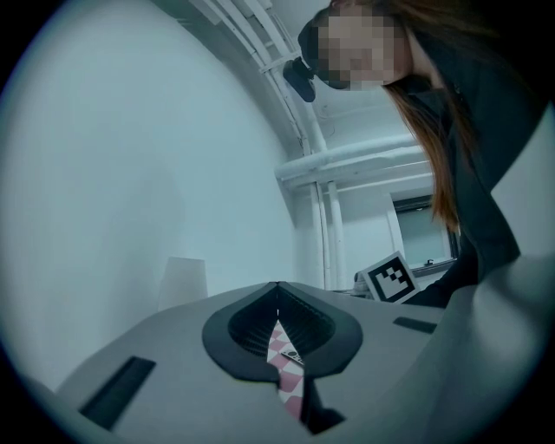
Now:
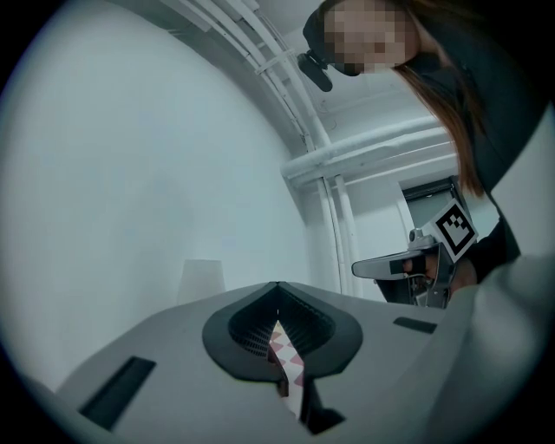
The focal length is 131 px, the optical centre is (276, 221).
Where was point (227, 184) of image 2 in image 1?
[218, 182]
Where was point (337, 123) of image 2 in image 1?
[336, 130]
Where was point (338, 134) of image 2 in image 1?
[335, 141]
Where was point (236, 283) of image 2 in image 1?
[220, 282]
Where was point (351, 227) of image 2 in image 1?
[339, 234]
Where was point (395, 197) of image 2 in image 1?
[385, 207]
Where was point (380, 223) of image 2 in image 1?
[368, 232]
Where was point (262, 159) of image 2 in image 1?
[257, 159]
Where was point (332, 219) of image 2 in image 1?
[321, 224]
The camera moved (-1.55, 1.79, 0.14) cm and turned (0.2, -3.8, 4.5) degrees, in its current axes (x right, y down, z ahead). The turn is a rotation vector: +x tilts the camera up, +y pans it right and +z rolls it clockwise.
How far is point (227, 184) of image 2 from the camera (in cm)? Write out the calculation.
Same point in image 1: (218, 182)
Lens distortion: small
Corrected for the turn = (218, 182) rotated by (-0.2, 3.8, -4.5) degrees = (225, 188)
Disparity in y = 188 - 184 = 4 px, too small to triangulate
Estimated depth ~ 65.8 cm
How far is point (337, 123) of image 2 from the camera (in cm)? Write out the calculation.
Same point in image 1: (336, 130)
Lens distortion: too large to triangulate
Estimated depth ~ 145.1 cm
